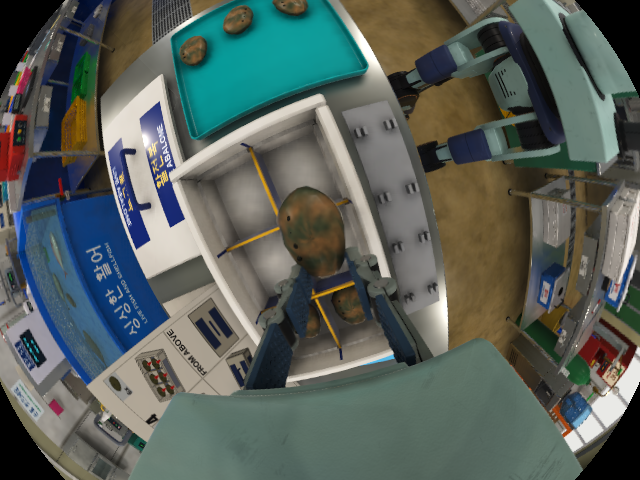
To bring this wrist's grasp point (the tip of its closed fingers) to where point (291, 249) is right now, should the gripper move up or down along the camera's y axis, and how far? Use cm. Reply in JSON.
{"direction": "up", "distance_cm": 2.2}

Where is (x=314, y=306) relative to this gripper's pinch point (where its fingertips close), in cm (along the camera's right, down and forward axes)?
(-1.5, 7.4, 15.1)

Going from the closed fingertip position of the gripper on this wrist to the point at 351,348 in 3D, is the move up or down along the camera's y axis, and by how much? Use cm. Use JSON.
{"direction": "down", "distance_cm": 13.8}

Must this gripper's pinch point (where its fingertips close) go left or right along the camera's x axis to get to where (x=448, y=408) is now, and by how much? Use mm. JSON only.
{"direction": "right", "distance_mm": 16}

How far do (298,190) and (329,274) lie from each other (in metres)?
0.075

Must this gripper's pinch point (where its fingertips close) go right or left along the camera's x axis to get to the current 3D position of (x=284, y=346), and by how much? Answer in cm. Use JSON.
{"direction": "left", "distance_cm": 2.6}

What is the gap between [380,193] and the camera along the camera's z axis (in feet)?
0.969

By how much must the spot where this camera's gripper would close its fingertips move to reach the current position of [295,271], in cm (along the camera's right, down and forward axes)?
(-2.7, -0.5, 0.0)

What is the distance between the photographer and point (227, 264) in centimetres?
25.4

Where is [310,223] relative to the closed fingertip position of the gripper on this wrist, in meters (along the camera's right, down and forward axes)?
(-0.014, -0.043, -0.009)

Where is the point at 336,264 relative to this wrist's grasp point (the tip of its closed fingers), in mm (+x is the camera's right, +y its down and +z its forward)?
(7, -10, 4)

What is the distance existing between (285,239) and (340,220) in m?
0.047

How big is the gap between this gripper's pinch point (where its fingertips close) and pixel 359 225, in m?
0.090

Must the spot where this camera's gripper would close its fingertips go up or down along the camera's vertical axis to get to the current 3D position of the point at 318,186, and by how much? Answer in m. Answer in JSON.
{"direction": "up", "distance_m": 0.103}

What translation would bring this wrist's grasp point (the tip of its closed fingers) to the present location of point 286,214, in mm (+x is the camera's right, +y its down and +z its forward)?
(-33, -50, -7)

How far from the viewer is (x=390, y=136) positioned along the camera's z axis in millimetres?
272

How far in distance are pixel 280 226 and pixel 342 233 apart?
0.165 feet

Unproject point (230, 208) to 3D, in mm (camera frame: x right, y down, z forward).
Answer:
(-132, -46, 289)

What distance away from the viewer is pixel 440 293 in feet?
1.128

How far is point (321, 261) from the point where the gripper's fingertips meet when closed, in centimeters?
1.4
